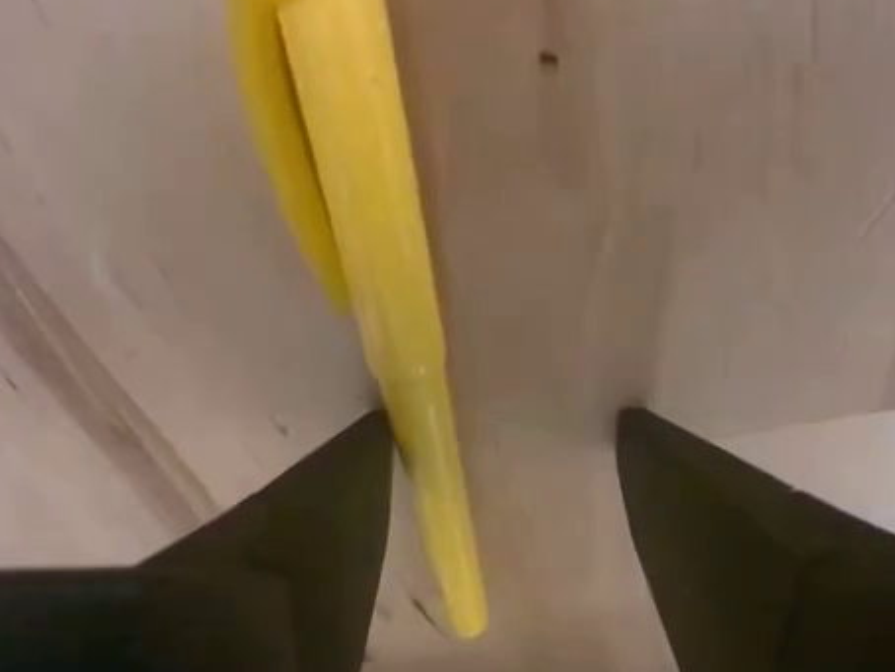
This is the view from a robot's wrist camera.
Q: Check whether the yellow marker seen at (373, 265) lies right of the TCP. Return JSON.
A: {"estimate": false}
